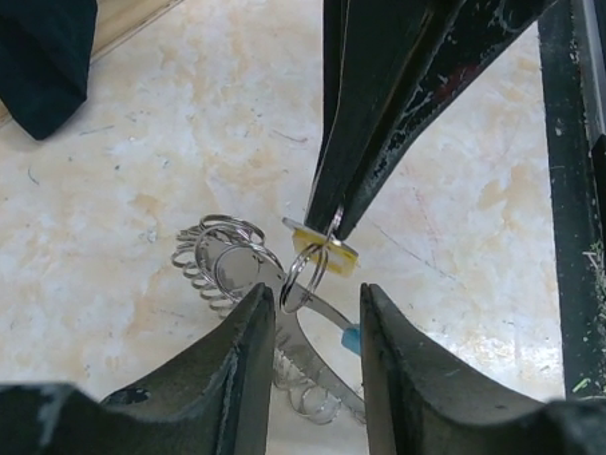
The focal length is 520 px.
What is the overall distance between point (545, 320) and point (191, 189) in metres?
0.245

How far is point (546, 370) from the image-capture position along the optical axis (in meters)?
0.303

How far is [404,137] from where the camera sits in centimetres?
12.7

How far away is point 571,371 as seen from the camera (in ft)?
1.041

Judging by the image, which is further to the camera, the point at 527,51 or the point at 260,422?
the point at 527,51

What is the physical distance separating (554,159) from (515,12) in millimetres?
325

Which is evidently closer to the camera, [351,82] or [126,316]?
[351,82]

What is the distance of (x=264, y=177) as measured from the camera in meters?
0.368

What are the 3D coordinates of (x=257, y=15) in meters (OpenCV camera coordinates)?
(-0.039, -0.181, 0.447)

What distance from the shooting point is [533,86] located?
411mm

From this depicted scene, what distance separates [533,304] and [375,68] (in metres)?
0.256

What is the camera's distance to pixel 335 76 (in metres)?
0.156

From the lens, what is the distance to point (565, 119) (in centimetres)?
41.3

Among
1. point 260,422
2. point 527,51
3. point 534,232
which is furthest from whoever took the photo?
point 527,51

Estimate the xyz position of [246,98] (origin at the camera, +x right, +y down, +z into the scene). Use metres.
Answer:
(-0.043, -0.099, 0.402)

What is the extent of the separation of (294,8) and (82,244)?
0.871 feet

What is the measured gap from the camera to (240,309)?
123 millimetres

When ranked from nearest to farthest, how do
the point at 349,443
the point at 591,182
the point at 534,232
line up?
the point at 349,443 < the point at 534,232 < the point at 591,182

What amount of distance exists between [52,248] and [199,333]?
0.377ft

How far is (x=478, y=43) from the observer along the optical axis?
0.110 metres

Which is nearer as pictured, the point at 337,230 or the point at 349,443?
the point at 337,230

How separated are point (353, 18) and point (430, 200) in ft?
0.851

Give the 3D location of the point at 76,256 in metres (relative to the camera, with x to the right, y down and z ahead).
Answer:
(-0.145, 0.018, 0.337)
